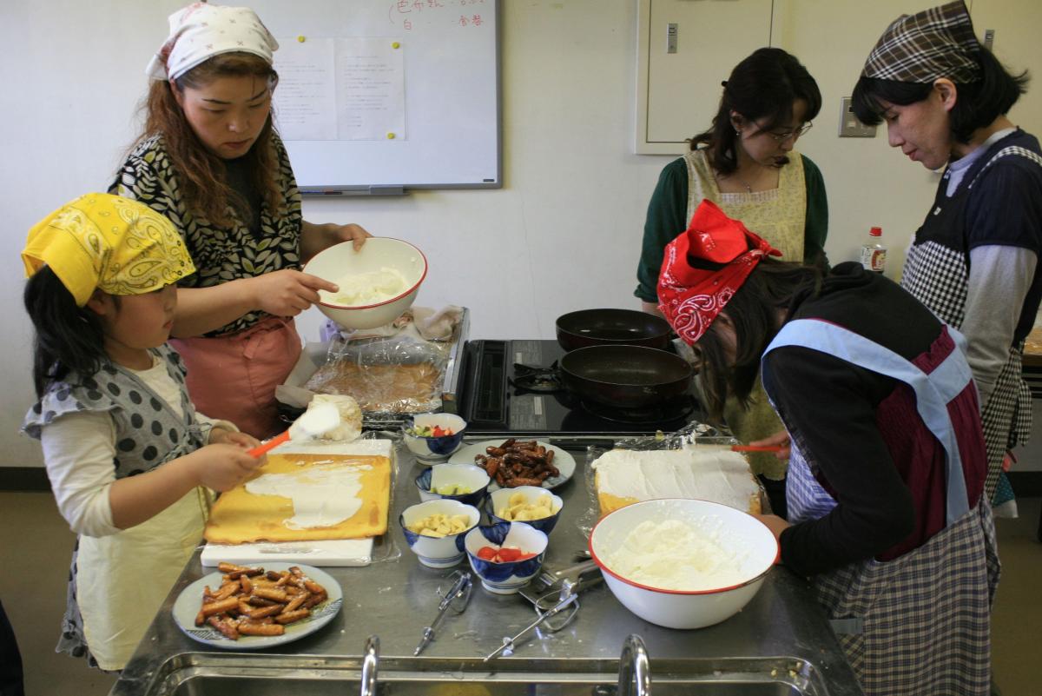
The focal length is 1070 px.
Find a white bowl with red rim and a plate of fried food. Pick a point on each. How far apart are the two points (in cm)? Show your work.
White bowl with red rim: pixel (677, 575), depth ≈ 149.9 cm
Plate of fried food: pixel (256, 605), depth ≈ 144.0 cm
Difference in the image plane ≈ 57.6 cm
Depth difference = 149.9 - 144.0 = 5.9 cm
Distance = sqrt(difference in the image plane^2 + depth difference^2) = sqrt(57.6^2 + 5.9^2) = 57.9 cm
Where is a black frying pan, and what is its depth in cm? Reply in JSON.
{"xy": [624, 375], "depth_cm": 219.2}
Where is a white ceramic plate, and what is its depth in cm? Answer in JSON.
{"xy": [256, 642], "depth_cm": 138.1}
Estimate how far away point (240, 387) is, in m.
2.08
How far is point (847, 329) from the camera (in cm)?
145.8
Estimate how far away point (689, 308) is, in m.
1.64
